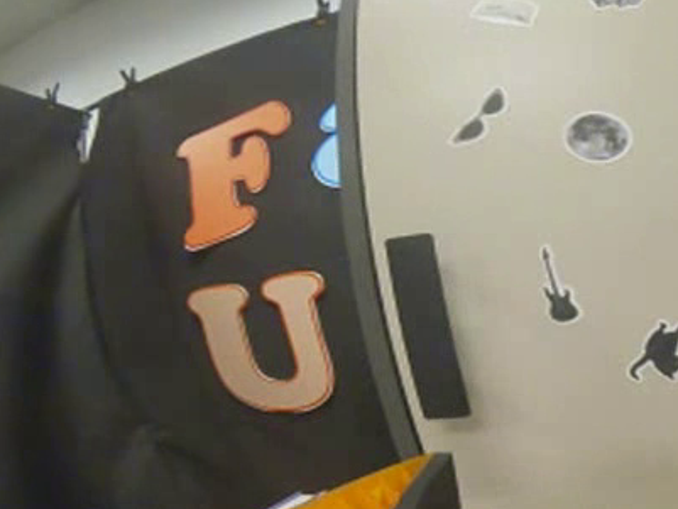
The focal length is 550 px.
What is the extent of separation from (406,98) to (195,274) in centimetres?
79.8

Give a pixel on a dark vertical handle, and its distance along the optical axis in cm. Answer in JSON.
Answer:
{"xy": [426, 325], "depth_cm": 37.1}

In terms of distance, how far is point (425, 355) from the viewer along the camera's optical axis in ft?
1.216

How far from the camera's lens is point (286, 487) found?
3.127 feet

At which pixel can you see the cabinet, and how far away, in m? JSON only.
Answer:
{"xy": [633, 281], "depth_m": 0.333}

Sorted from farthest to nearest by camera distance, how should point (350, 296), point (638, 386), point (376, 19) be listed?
point (350, 296)
point (376, 19)
point (638, 386)

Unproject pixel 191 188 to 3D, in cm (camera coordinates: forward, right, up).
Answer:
(119.8, -33.6, 16.0)

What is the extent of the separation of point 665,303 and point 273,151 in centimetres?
92.6

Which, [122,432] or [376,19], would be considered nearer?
[376,19]

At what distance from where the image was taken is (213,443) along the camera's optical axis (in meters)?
1.033

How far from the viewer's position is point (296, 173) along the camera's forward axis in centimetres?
107.9

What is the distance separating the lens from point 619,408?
328mm

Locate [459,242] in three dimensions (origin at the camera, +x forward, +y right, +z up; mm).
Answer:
(387, 85, 10)

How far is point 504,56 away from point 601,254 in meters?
0.202

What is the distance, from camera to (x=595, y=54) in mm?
376

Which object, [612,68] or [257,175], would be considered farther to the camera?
[257,175]

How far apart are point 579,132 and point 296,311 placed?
0.695 meters

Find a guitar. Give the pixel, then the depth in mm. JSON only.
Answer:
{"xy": [553, 291], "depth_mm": 354}

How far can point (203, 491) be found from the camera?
1008mm

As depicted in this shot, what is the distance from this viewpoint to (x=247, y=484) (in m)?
0.990

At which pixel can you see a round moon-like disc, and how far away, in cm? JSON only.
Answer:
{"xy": [597, 136], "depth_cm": 36.1}
